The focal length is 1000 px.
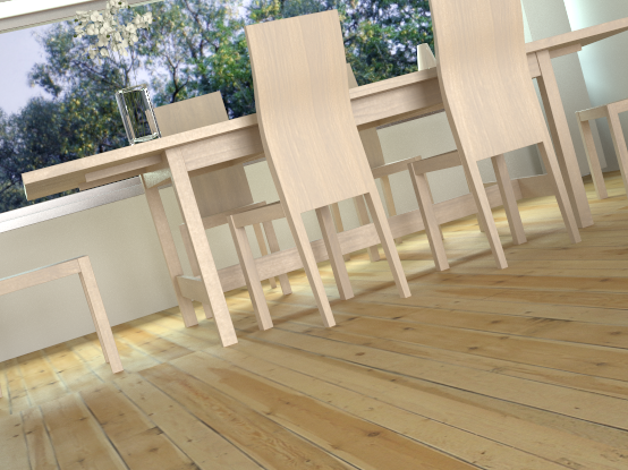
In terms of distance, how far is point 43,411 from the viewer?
3.31 metres

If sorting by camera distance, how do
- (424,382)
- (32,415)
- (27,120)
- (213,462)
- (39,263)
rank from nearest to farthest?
(213,462) → (424,382) → (32,415) → (39,263) → (27,120)

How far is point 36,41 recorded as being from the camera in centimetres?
580

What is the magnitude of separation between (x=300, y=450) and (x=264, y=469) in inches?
3.6

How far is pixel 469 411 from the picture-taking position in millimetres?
1870

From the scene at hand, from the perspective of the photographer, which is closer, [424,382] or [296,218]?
[424,382]

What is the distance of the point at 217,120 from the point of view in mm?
5001

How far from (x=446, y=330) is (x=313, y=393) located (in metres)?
0.48

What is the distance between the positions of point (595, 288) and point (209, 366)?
127cm

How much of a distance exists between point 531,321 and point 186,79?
13.0 ft

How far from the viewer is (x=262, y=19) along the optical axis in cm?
621

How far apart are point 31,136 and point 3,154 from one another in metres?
0.18

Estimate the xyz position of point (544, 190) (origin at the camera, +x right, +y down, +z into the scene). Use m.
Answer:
(0.97, -0.19, 4.18)

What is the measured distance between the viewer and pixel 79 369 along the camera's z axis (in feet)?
13.4

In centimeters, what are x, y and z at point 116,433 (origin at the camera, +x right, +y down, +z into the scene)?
(-51, 51, 263)

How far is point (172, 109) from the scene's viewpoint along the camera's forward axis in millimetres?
4997

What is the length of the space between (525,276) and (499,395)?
4.34ft

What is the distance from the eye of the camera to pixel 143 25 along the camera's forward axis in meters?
3.99

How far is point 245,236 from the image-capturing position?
12.1ft

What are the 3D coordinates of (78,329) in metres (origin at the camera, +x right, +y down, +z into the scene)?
(-1.24, 0.50, 5.41)

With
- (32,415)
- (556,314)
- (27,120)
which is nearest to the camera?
(556,314)

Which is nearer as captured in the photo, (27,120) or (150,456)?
(150,456)

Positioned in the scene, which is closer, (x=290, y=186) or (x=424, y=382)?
(x=424, y=382)
